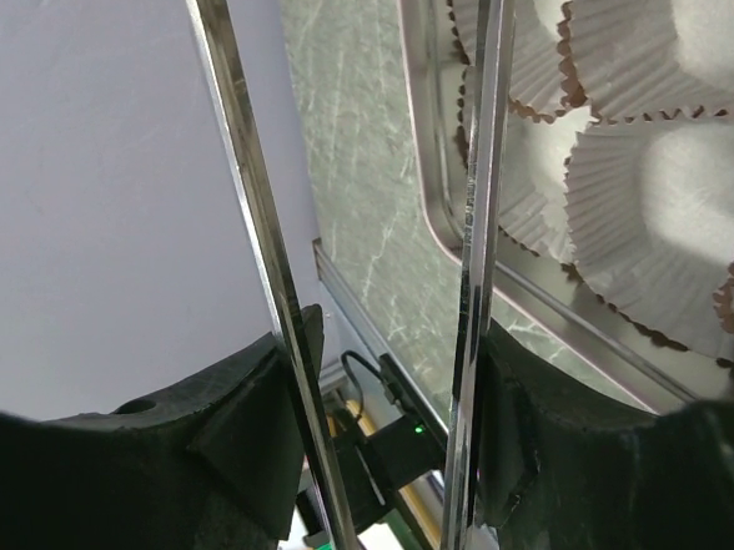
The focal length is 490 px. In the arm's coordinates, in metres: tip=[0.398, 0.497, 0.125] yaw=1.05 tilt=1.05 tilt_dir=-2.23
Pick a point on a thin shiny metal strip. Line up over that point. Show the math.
Thin shiny metal strip: pixel (206, 11)
Going straight down, the gripper lands at: (616, 213)
Error right in the picture ≈ -0.010 m
Error up in the picture ≈ 0.089 m
Picture right, in the arm's axes = (cos(yaw), sin(yaw)) = (cos(1.05), sin(1.05)) = (0.498, 0.867)
Picture up, in the arm's axes = (-sin(yaw), cos(yaw)) = (-0.867, 0.498)
Move = error right × picture right + error up × picture up = -0.010 × (0.498, 0.867) + 0.089 × (-0.867, 0.498) = (-0.082, 0.036) m
Goal = tip + move = (0.398, 0.497) + (-0.082, 0.036) = (0.316, 0.533) m
Distance to move = √((-0.082)² + 0.036²) = 0.090 m
Lined up to begin with (within 0.02 m)? 0.090 ≥ 0.02, so no
